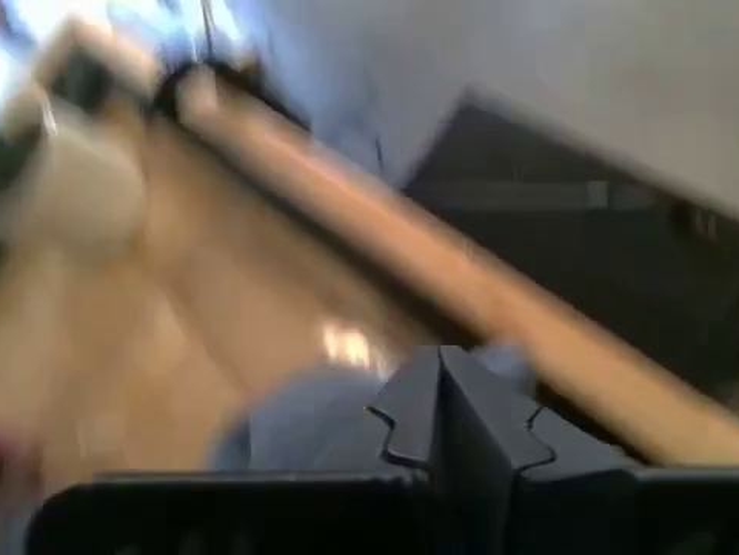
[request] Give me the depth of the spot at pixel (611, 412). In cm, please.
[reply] Approximately 18.7 cm
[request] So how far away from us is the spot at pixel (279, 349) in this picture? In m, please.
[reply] Approximately 0.291 m
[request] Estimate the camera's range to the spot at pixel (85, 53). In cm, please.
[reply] Approximately 45.5 cm
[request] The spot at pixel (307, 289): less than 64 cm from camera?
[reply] Yes
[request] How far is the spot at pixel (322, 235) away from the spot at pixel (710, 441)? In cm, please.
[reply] Approximately 21.0 cm
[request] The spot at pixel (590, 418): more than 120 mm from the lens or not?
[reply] Yes
